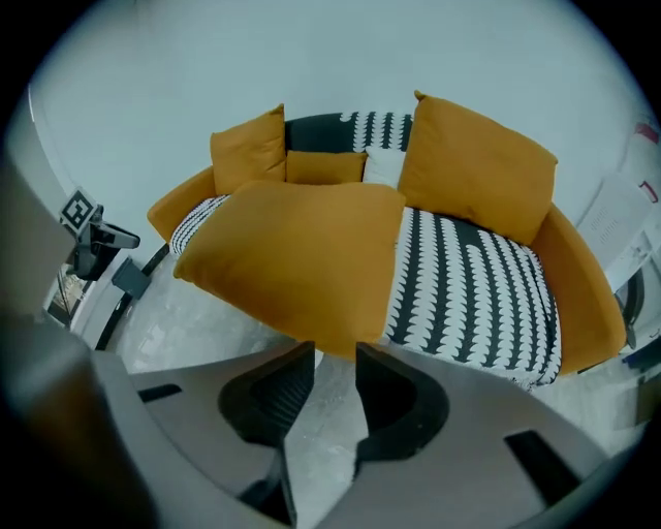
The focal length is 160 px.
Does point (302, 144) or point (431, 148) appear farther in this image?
point (302, 144)

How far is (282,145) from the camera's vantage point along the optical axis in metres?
0.543

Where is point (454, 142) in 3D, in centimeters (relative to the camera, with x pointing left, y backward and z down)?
(-32.1, -27.8, -32.2)

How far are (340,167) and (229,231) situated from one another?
45.3 centimetres

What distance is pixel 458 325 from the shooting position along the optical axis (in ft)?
0.760

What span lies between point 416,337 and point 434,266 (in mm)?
160

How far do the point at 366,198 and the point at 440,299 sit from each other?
24.2cm

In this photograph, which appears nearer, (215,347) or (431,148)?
(431,148)

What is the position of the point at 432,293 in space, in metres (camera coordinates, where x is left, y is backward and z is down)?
(-0.196, -0.272, 0.056)

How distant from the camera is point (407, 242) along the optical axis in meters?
0.354

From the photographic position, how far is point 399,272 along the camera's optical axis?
30.7 cm

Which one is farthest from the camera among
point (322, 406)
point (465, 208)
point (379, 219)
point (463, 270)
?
point (322, 406)

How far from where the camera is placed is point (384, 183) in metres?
0.481

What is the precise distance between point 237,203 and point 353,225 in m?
0.305

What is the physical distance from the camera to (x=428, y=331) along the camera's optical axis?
0.241 metres

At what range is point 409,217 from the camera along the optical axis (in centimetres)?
41.9

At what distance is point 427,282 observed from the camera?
0.287 meters
